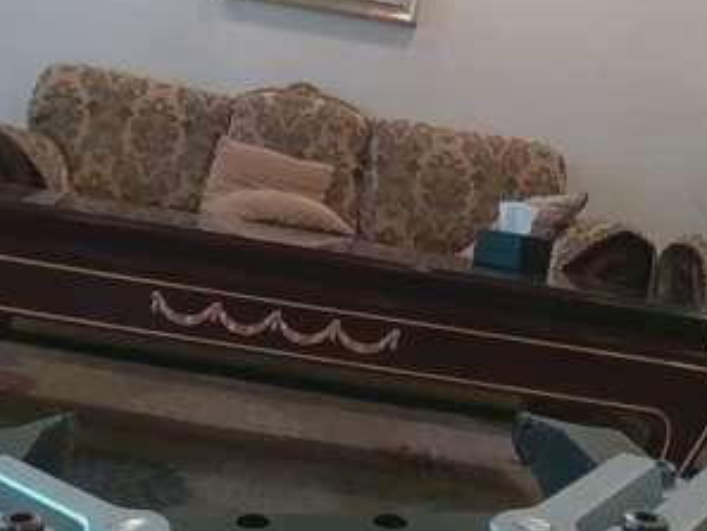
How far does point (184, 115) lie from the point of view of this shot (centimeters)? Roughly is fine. Its depth is about 347 cm.
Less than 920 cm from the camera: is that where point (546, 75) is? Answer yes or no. yes
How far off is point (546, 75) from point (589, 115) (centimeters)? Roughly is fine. Somewhere around 24 cm.
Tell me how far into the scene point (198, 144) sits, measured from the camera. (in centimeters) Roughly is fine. Close to 346 cm.
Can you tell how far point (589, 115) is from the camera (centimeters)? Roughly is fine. I'd estimate 392 cm.
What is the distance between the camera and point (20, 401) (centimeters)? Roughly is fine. It's roughly 220 cm from the lens.
